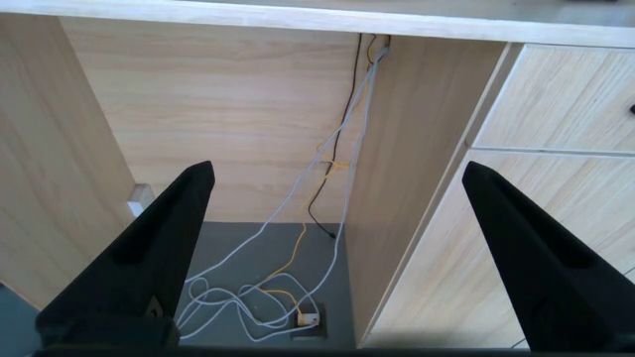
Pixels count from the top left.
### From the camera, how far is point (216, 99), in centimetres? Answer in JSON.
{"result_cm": 90.5}

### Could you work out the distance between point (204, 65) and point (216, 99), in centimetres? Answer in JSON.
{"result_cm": 9.7}

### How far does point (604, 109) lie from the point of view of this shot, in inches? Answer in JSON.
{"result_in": 14.0}

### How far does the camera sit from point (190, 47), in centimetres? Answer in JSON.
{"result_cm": 80.3}

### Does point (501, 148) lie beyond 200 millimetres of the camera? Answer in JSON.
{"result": true}

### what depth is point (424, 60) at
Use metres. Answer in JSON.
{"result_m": 0.543}

